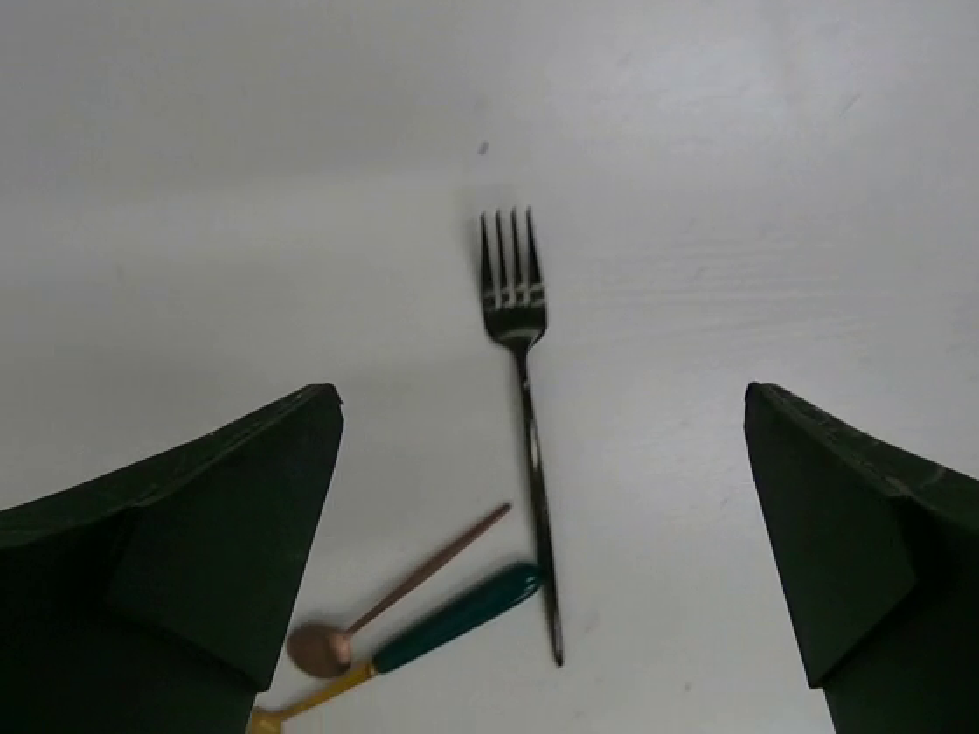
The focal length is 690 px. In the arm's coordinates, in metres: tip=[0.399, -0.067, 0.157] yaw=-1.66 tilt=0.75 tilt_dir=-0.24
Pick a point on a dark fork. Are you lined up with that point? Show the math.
Dark fork: at (516, 294)
Going straight down, the gripper lands at: (507, 314)
Error right in the image ≈ 0.004 m
Error up in the image ≈ 0.008 m
Image right, in the arm's axes = (cos(yaw), sin(yaw)) = (cos(-1.66), sin(-1.66)) = (-0.089, -0.996)
Image up, in the arm's axes = (-sin(yaw), cos(yaw)) = (0.996, -0.089)
Move = error right × image right + error up × image up = 0.004 × (-0.089, -0.996) + 0.008 × (0.996, -0.089) = (0.008, -0.005) m
Target = tip + move = (0.399, -0.067) + (0.008, -0.005) = (0.407, -0.072) m
Distance to move = √(0.008² + (-0.005)²) = 0.009 m
Lined up (within 0.02 m)? 0.009 < 0.02, so yes
